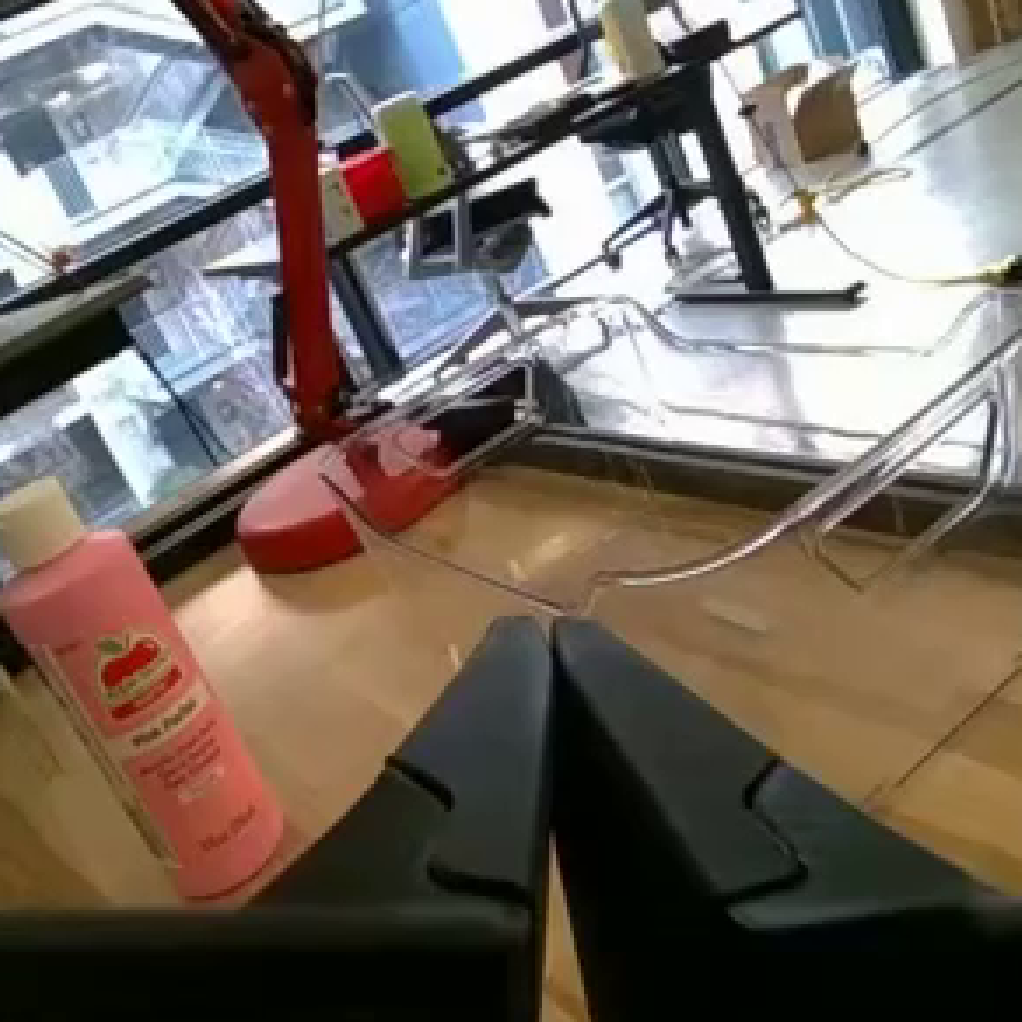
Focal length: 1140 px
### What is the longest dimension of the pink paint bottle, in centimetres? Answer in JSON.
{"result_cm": 16.2}

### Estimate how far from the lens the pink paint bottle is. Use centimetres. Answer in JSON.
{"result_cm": 38.1}

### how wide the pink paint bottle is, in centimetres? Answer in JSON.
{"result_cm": 4.6}

